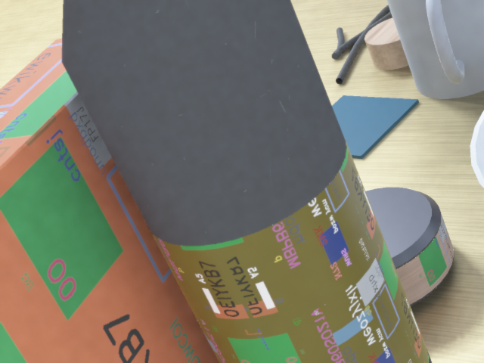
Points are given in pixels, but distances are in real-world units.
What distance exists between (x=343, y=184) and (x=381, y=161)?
310mm

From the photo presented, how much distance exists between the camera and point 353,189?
0.393m

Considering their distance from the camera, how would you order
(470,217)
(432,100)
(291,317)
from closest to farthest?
(291,317) → (470,217) → (432,100)

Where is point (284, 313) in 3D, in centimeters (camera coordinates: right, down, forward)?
(1.7, 5.1, 38.7)

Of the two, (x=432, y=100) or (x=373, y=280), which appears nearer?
(x=373, y=280)

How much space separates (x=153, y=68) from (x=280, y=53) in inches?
1.86

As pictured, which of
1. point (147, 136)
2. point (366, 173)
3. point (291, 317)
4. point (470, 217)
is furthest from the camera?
point (366, 173)

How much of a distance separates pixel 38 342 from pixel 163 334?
74 millimetres

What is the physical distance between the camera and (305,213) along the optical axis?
0.373 m

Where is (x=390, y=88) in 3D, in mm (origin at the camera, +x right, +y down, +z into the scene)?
(116, -73, 778)

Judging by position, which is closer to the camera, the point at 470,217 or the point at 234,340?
the point at 234,340

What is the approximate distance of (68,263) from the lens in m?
0.383

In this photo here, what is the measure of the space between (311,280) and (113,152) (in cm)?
9.0

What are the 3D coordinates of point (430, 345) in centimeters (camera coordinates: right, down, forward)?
(9.8, 8.5, 51.6)

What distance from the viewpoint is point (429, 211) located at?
55.4 cm

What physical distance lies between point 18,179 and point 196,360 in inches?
5.14

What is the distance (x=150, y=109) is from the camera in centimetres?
34.5

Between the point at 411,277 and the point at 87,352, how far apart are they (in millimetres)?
211

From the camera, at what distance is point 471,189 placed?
0.620 m

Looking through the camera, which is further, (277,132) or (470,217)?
(470,217)

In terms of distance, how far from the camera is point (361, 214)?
39.7 centimetres

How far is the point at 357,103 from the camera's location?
30.38 inches

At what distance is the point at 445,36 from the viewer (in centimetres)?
66.3
